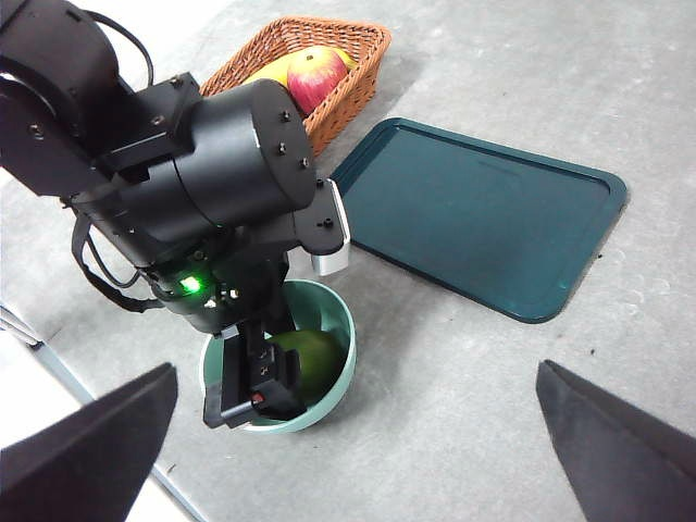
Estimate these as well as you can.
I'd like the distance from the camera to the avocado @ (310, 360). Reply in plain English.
The range from the camera to the avocado @ (310, 360) is 0.352 metres.
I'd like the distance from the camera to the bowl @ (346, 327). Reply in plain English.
The range from the camera to the bowl @ (346, 327) is 0.372 metres.
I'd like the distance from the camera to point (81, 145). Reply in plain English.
The range from the camera to point (81, 145) is 0.208 metres.
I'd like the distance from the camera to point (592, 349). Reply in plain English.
The range from the camera to point (592, 349) is 0.356 metres.
